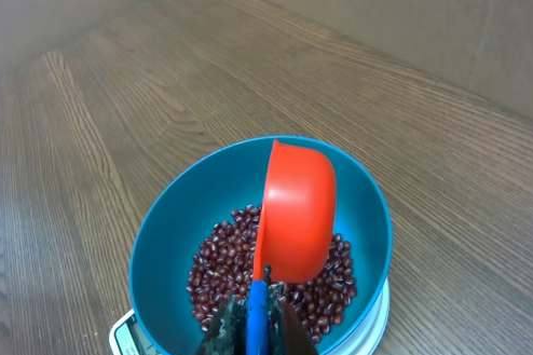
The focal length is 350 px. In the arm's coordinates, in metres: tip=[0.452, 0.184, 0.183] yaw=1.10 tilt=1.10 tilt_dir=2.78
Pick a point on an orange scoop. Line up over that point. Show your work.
Orange scoop: pixel (298, 208)
Going straight down, the gripper lands: below the image
Offset right in the image ~ 0.007 m
Offset up in the image ~ 0.050 m
Image right, in the arm's axes = (cos(yaw), sin(yaw)) = (cos(1.10), sin(1.10)) = (0.454, 0.891)
Image up, in the arm's axes = (-sin(yaw), cos(yaw)) = (-0.891, 0.454)
Move = offset right * image right + offset up * image up = 0.007 * (0.454, 0.891) + 0.050 * (-0.891, 0.454) = (-0.041, 0.029) m
Target = tip + move = (0.452, 0.184) + (-0.041, 0.029) = (0.411, 0.213) m
Distance to move = sqrt((-0.041)**2 + 0.029**2) = 0.050 m
Lined up already (within 0.02 m)? 0.050 >= 0.02, so no
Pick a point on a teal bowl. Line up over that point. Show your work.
Teal bowl: pixel (219, 185)
Going straight down, the gripper lands: below the image
Offset right in the image ~ -0.065 m
Offset up in the image ~ 0.148 m
Image right, in the arm's axes = (cos(yaw), sin(yaw)) = (cos(1.10), sin(1.10)) = (0.454, 0.891)
Image up, in the arm's axes = (-sin(yaw), cos(yaw)) = (-0.891, 0.454)
Move = offset right * image right + offset up * image up = -0.065 * (0.454, 0.891) + 0.148 * (-0.891, 0.454) = (-0.161, 0.009) m
Target = tip + move = (0.452, 0.184) + (-0.161, 0.009) = (0.291, 0.193) m
Distance to move = sqrt((-0.161)**2 + 0.009**2) = 0.161 m
Lined up already (within 0.02 m)? 0.161 >= 0.02, so no
